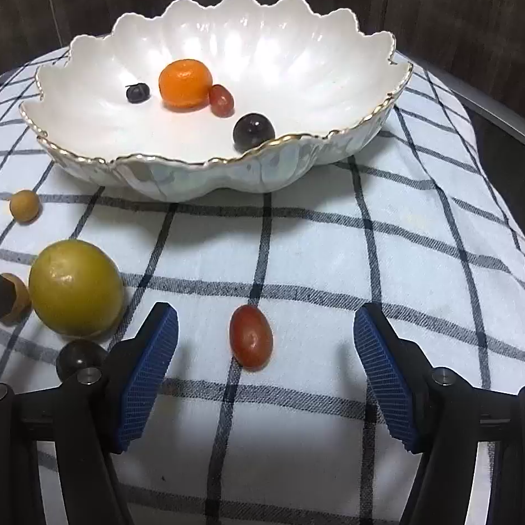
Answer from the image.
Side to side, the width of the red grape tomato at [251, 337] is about 0.019 meters.
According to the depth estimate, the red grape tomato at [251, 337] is 0.140 meters from the camera.
